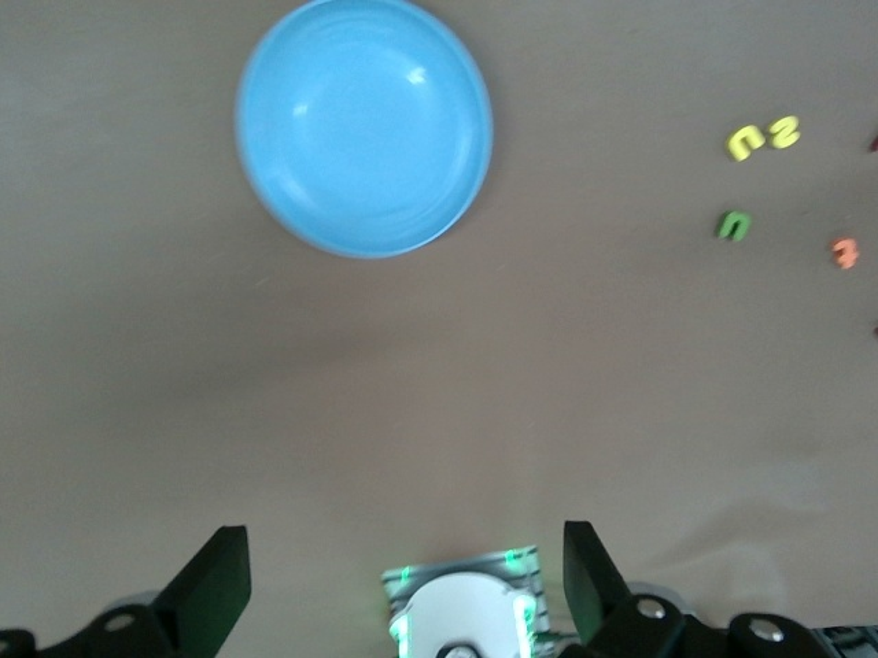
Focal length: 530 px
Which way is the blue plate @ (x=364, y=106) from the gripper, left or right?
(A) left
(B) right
A
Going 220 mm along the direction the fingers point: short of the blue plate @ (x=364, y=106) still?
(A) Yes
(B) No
A
